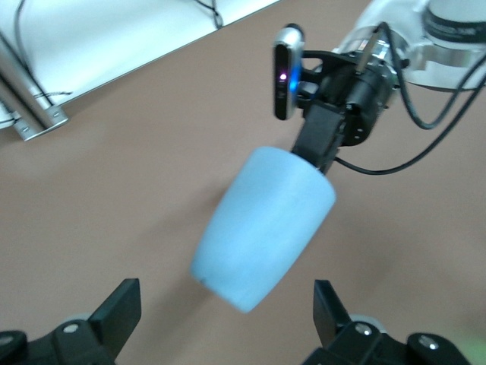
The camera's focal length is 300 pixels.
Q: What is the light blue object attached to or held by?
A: A black robot gripper
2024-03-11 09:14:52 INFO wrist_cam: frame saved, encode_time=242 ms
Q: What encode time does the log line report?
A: The log line reports an encode time of 242 ms.
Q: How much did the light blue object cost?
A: Can't tell from the photo
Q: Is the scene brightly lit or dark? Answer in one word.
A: Bright
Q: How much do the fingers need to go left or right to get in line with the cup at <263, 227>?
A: Right: 0.02 metres
